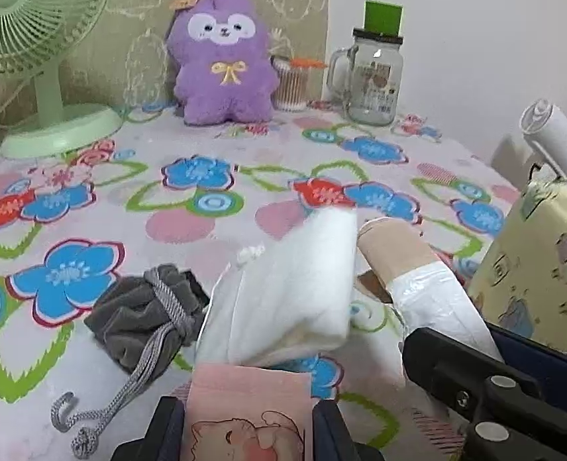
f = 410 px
i need the depth for the cotton-swab jar at (293,81)
[centimeters] 57.8
Taking 10 centimetres as the threshold, is the green fan at (20,26) beyond it from the camera? Yes or no? Yes.
Is the camera closer to the purple plush at (223,59) than to the floral tablecloth at (8,370)? Yes or no? No.
What's the range from the camera to the grey drawstring pouch at (144,320) (centimeters)? 18.2
How far from the camera would you say the surface at (4,153) is (centimeters)? 43.5
